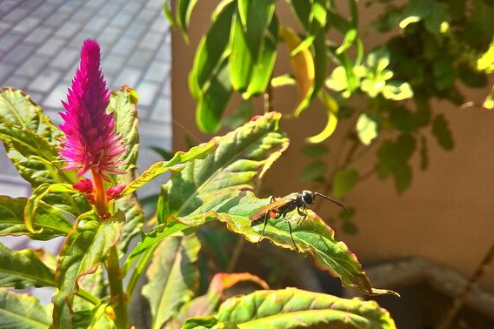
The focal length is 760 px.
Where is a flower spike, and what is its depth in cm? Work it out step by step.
Position in the image: (90, 120)
Edge pixels: (86, 40), (93, 172)
Size in the image = √((93 − 86)² + (172 − 40)²) = 132 px
Physical size ≈ 4.8 cm
Distance = focal length × physical size / size in the image = 760 × 4.8 / 132 = 27.6 cm
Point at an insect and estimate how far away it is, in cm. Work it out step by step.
Position in the image: (286, 208)
Edge pixels: (250, 221), (331, 198)
Size in the image = √((331 − 250)² + (221 − 198)²) = 84 px
Physical size ≈ 3.2 cm
Distance = focal length × physical size / size in the image = 760 × 3.2 / 84 = 29.0 cm
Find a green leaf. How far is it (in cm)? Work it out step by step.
Position in the image: (276, 232)
Edge pixels: (171, 217), (390, 292)
Size in the image = √((390 − 171)² + (292 − 217)²) = 231 px
Physical size ≈ 8.6 cm
Distance = focal length × physical size / size in the image = 760 × 8.6 / 231 = 28.3 cm
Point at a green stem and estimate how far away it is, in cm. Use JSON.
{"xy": [478, 272], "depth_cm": 57.1}
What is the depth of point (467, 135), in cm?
60.8
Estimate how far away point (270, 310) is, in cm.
36.7
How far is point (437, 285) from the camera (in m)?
0.66
